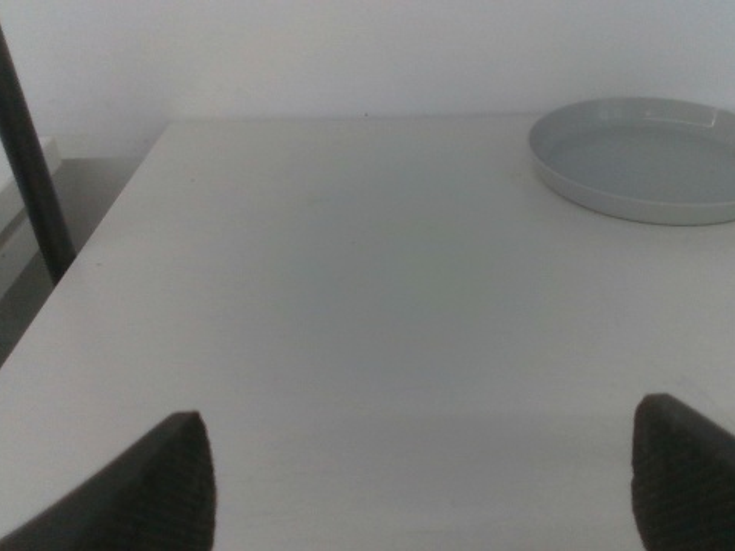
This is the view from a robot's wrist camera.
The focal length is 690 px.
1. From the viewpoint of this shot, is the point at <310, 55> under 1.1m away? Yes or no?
Yes
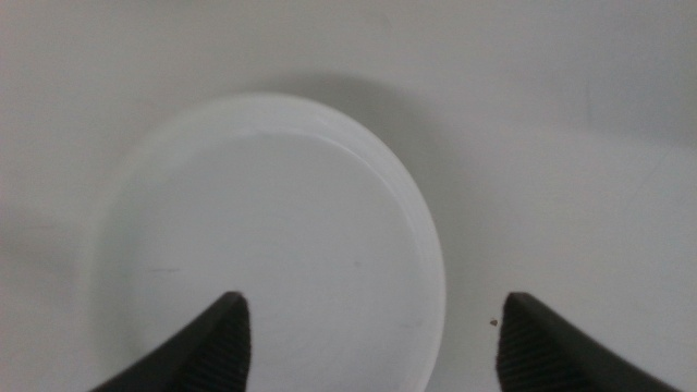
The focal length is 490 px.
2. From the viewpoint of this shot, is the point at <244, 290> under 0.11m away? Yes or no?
No
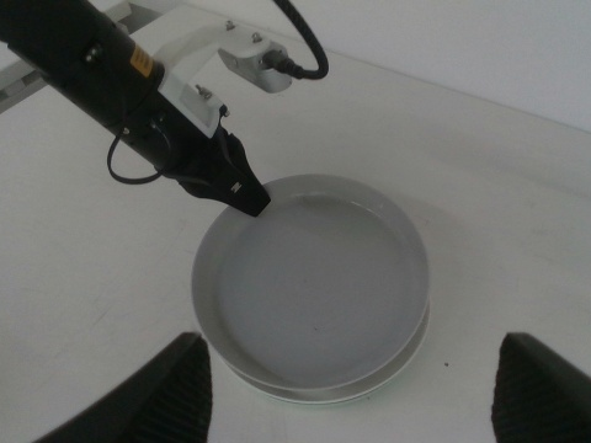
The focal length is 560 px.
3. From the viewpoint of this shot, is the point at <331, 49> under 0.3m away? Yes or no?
No
